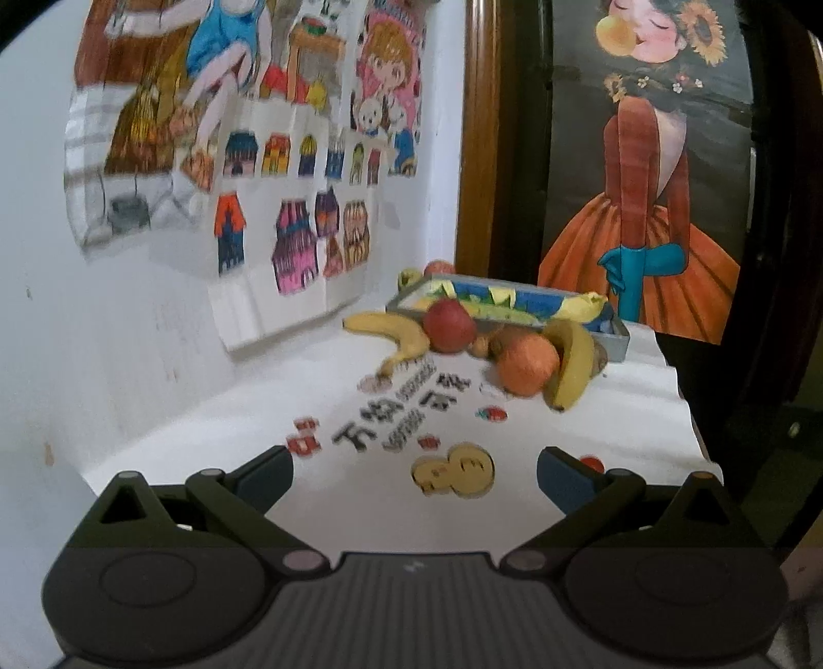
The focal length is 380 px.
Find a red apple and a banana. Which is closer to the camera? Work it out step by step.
Red apple: pixel (449, 326), depth ≈ 45.2 cm
Banana: pixel (396, 335), depth ≈ 50.6 cm
Compare the depths: 45.2 < 50.6
Answer: red apple
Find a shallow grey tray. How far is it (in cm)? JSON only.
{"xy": [615, 337], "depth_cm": 46.3}
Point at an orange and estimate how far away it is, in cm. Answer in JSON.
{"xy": [528, 363], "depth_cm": 37.1}
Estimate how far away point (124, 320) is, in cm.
24.6
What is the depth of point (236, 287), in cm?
35.8
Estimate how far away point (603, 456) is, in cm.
30.2
